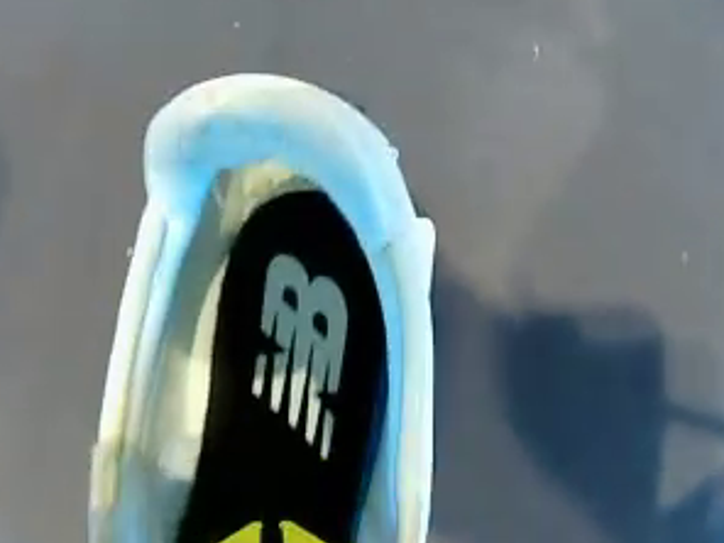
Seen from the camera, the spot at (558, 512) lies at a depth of 195 millimeters.
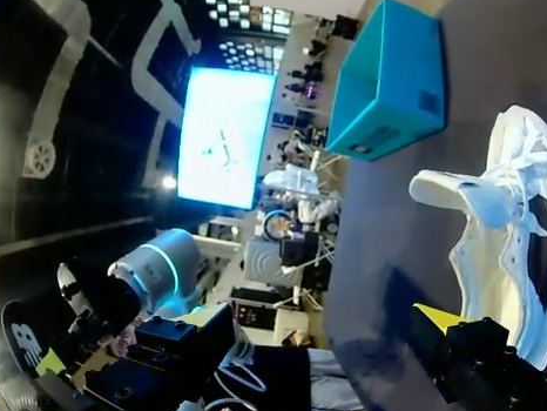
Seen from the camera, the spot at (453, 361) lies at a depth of 52 millimeters.
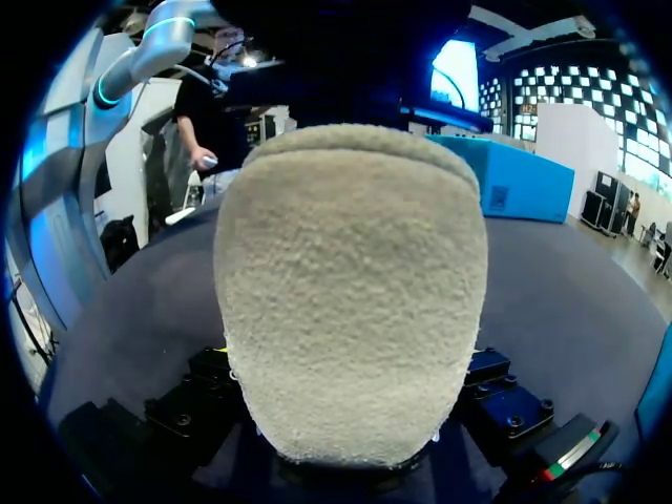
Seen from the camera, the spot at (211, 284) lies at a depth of 197 millimeters.
